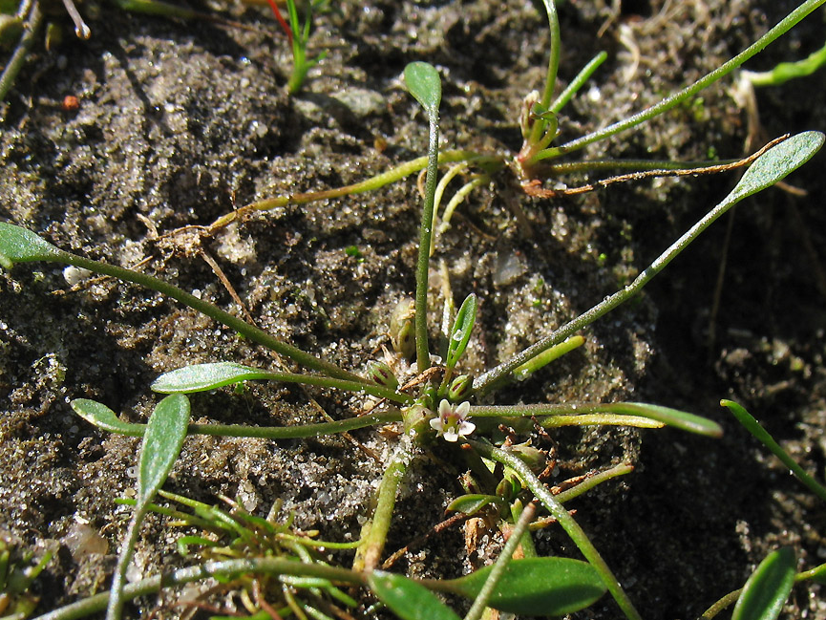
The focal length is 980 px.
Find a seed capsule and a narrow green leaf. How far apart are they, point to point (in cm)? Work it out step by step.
Seed capsule: at (403, 329), depth ≈ 7.4 cm
Narrow green leaf: at (535, 586), depth ≈ 6.3 cm
Gap in the image plane ≈ 1.9 cm
Depth gap = 7.4 - 6.3 = 1.1 cm
Straight-line distance = √(gap in the image plane² + depth gap²) = √(1.9² + 1.1²) = 2.2 cm
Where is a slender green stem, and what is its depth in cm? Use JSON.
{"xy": [186, 577], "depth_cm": 6.1}
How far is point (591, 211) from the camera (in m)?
0.083
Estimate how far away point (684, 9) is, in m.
0.094
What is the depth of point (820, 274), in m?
0.094
